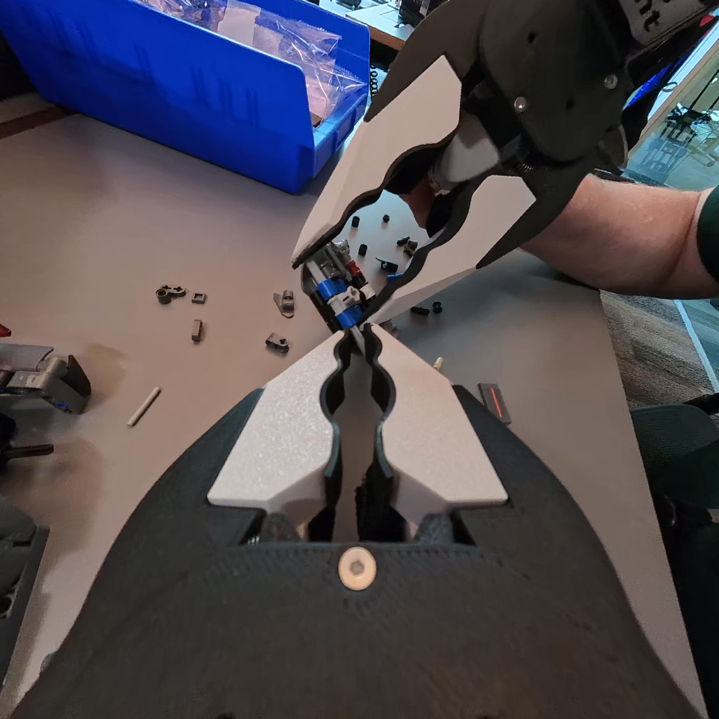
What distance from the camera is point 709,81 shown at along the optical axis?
2747 millimetres

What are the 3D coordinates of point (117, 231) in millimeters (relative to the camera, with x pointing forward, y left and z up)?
(231, 186, 98)

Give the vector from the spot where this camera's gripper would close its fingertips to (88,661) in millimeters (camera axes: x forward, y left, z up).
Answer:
(-109, 39, -59)

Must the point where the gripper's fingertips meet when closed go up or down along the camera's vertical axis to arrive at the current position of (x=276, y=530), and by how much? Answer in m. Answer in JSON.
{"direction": "down", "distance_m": 0.048}

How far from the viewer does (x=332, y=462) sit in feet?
0.23

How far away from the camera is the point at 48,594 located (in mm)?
122

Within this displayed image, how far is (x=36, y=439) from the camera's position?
14.9 centimetres

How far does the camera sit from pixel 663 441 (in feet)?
1.05

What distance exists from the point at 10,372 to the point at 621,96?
296 mm

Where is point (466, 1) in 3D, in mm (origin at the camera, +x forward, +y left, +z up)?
(118, -42, 140)

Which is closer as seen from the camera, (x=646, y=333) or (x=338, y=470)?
(x=338, y=470)

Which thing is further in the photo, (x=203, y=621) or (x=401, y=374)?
(x=401, y=374)

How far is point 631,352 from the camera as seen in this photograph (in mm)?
1531

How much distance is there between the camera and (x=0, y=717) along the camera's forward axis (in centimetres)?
10.4

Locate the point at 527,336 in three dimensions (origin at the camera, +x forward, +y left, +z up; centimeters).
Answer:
(27.7, -15.4, 2.1)

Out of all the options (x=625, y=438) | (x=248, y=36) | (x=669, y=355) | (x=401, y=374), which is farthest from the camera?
(x=669, y=355)

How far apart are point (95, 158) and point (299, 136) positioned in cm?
18.5

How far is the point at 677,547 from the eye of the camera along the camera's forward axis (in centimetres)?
20.6

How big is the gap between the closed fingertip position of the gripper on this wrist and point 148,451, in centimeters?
12.7

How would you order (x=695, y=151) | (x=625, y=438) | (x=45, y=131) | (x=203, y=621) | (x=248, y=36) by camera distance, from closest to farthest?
(x=203, y=621), (x=625, y=438), (x=45, y=131), (x=248, y=36), (x=695, y=151)

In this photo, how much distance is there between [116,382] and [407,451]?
18.0 cm

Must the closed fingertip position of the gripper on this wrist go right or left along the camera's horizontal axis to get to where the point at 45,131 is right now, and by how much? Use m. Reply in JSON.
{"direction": "left", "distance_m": 0.285}

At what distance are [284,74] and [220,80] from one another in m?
0.06

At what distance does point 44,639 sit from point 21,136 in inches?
14.83

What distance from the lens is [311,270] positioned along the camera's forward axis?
14.2 cm

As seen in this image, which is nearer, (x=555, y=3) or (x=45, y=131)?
(x=555, y=3)

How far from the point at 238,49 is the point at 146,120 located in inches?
5.14
